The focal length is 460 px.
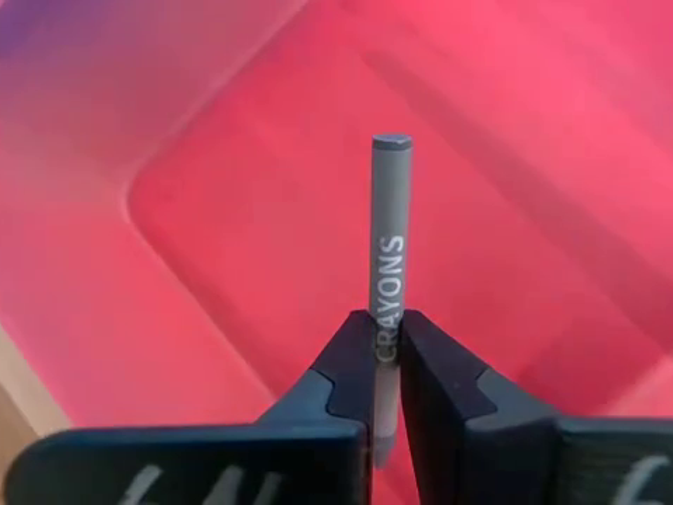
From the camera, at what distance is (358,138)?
0.515 feet

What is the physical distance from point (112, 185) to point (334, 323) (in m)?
0.098

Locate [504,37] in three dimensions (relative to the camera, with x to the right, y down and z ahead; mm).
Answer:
(57, -73, 151)

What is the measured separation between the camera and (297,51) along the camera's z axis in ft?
0.539

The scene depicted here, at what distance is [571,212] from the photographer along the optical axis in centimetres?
14.2

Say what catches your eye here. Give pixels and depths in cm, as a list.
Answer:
- short wax crayon (387,240): 9.3 cm

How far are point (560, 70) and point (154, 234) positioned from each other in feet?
0.497

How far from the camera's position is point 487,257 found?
146 mm

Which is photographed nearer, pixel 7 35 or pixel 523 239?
pixel 7 35

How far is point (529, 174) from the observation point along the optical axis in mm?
146

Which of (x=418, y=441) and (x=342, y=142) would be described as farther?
(x=342, y=142)

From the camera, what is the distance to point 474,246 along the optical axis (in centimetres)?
14.7

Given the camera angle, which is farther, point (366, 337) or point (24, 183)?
point (24, 183)

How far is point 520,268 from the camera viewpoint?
0.471ft

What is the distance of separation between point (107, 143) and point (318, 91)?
7.5 cm

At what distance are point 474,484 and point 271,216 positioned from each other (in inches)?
4.66

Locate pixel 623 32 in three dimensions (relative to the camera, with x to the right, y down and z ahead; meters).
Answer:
(0.093, -0.071, 0.145)

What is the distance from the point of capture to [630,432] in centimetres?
3.5
